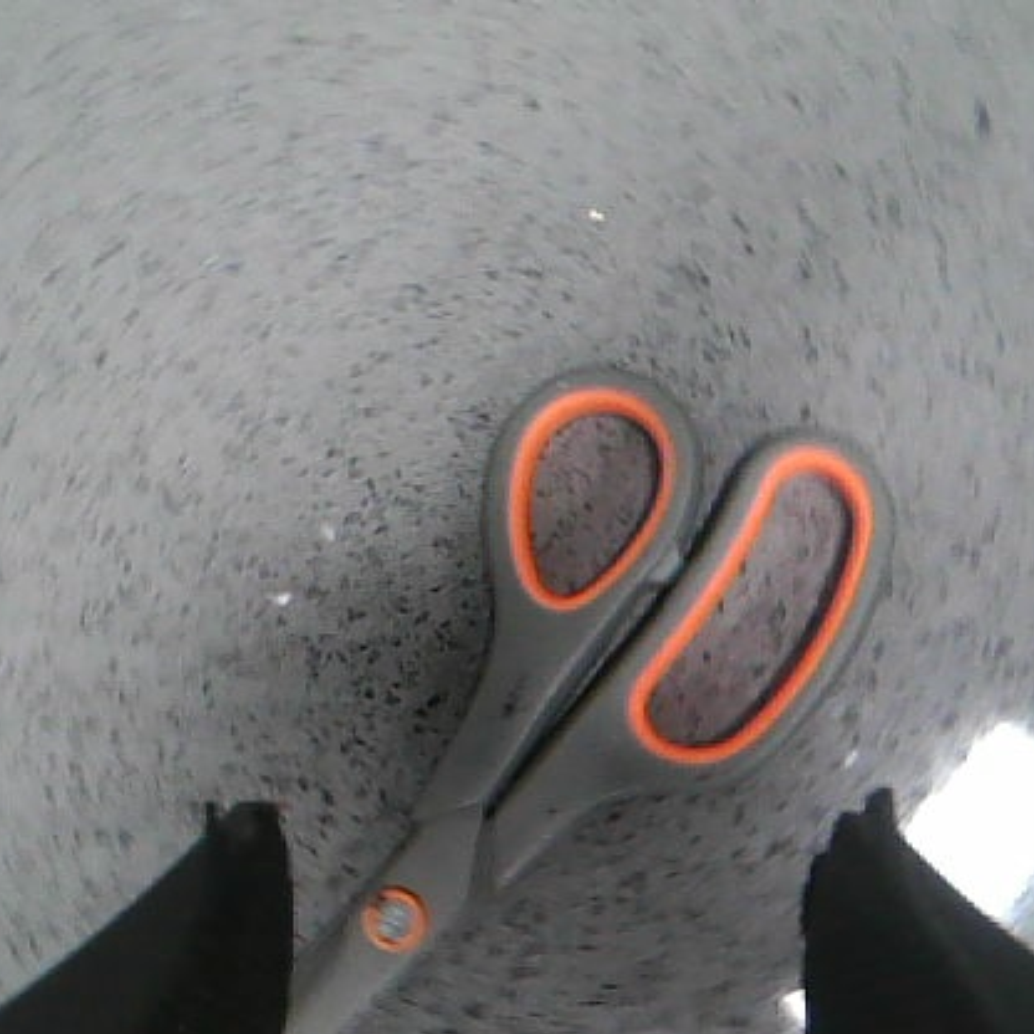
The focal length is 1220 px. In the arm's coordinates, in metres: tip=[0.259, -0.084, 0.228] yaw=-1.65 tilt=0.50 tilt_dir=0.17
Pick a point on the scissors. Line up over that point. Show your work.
Scissors: at (560, 739)
Going straight down, the gripper lands at: (617, 808)
Gap right in the image ≈ -0.011 m
Gap up in the image ≈ 0.012 m
Image right, in the arm's axes = (cos(yaw), sin(yaw)) = (cos(-1.65), sin(-1.65)) = (-0.079, -0.997)
Image up, in the arm's axes = (-sin(yaw), cos(yaw)) = (0.997, -0.079)
Move = gap right × image right + gap up × image up = -0.011 × (-0.079, -0.997) + 0.012 × (0.997, -0.079) = (0.013, 0.010) m
New position = tip + move = (0.259, -0.084) + (0.013, 0.010) = (0.272, -0.074) m
Length of the move = √(0.013² + 0.010²) = 0.016 m
Lined up to begin with (within 0.02 m)? 0.016 < 0.02, so yes
